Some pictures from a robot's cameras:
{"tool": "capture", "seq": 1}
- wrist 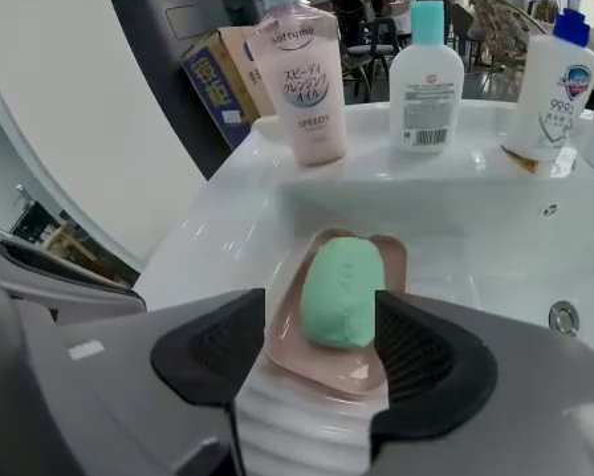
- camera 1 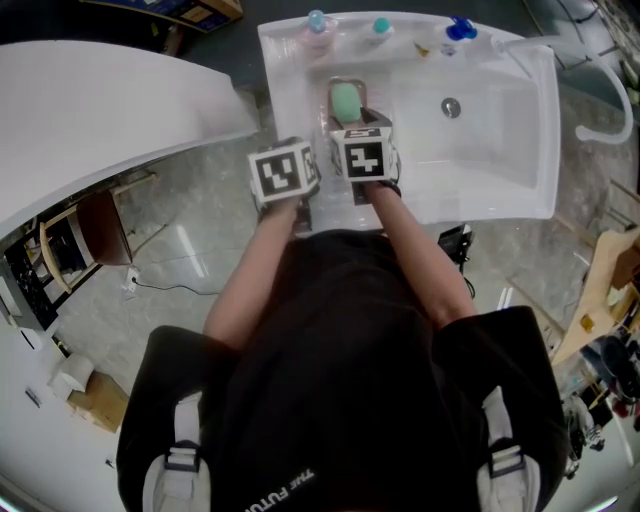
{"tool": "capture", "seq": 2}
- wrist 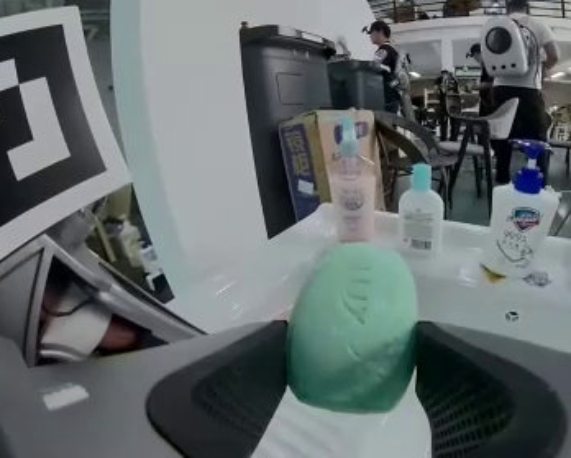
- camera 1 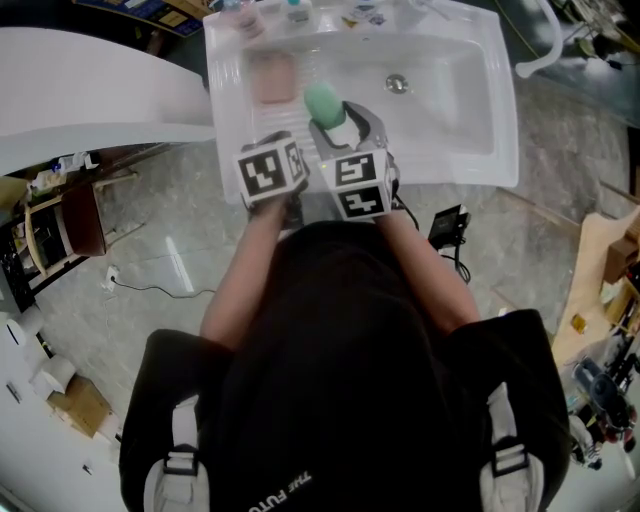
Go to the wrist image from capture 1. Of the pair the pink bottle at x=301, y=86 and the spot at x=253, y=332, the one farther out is the pink bottle at x=301, y=86.
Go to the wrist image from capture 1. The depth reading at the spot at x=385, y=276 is 14.6 cm.
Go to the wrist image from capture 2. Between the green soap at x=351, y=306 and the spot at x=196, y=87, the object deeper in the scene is the spot at x=196, y=87.
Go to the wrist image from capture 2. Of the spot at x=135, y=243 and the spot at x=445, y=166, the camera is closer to the spot at x=445, y=166.
